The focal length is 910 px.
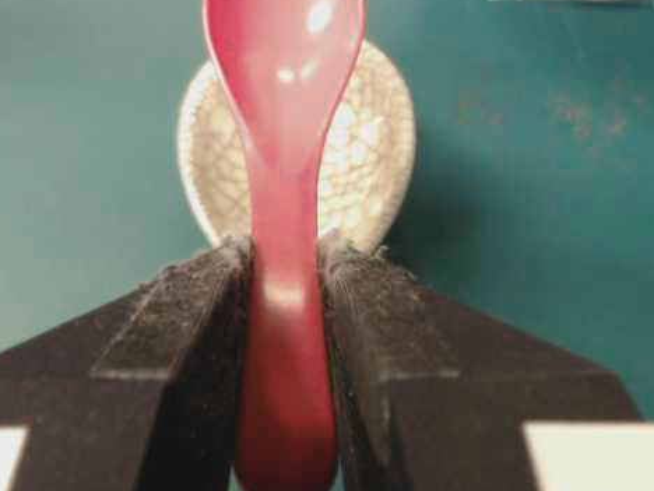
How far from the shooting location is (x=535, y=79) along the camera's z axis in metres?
0.286

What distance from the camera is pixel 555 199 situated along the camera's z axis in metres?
0.260

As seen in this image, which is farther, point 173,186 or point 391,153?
point 173,186

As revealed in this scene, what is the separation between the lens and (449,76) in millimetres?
288

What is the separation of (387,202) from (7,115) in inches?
5.23

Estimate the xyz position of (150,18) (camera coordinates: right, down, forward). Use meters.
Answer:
(-0.061, -0.078, 0.308)

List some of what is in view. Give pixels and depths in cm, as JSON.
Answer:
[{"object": "small crackle-patterned dish", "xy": [372, 151], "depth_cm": 24.7}, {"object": "spoon", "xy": [281, 116], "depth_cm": 16.9}]

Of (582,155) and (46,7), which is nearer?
(582,155)

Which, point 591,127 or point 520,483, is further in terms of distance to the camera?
point 591,127

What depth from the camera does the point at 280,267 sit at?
0.528 feet

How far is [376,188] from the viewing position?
0.783 ft

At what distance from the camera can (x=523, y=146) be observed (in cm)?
27.1

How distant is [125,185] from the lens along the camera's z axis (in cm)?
26.9

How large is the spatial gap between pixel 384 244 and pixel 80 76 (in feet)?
0.391

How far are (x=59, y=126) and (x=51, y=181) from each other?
0.022 m

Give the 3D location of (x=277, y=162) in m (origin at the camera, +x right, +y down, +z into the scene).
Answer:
(-0.009, -0.015, 0.167)

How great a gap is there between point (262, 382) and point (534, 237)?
0.404ft

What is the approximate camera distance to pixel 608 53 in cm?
29.0
